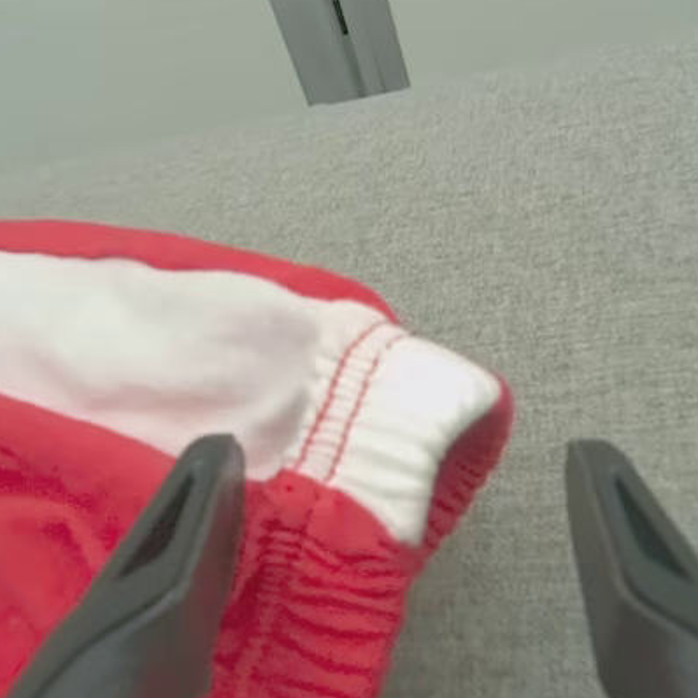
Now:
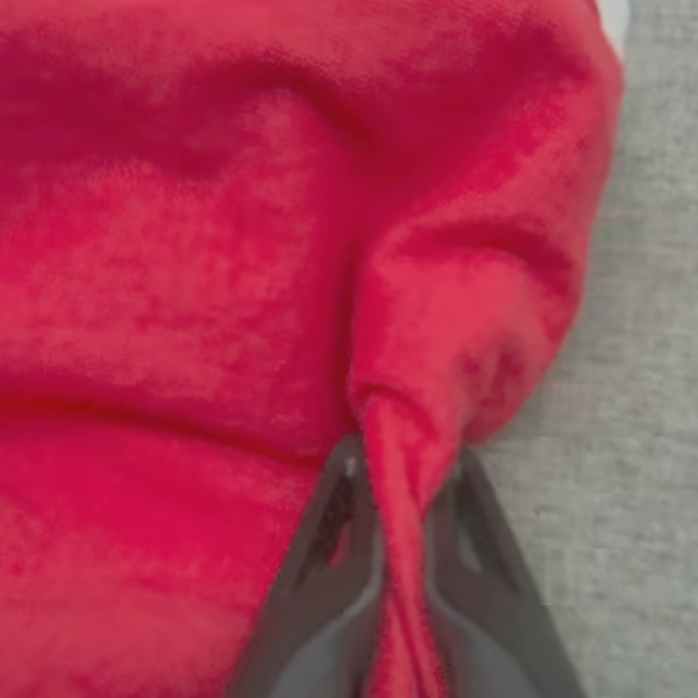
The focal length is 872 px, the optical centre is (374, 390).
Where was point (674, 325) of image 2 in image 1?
out of view
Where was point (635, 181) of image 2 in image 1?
[426, 643]
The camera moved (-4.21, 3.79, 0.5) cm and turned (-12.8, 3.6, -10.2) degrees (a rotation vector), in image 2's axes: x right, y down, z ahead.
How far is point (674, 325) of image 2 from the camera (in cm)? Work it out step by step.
In image 1: out of view, so can't triangulate
Depth ≈ 11.1 cm
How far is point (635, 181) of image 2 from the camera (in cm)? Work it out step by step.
In image 1: (426, 643)
Lens distortion: small
Corrected for the turn = (426, 643) rotated by (12.8, -3.6, 10.2) degrees = (343, 443)
Parallax in x = 343 - 635 = -292 px
Pixels from centre = 343 - 374 = -31 px
Depth = (focal length × move right - pixels from centre × move ahead) / parallax = (872 × (-4.21) - (-31) × 0.5) / (-292) = (-3671.12 - (-15.5)) / (-292) = -3655.62 / (-292) = 12.5 cm
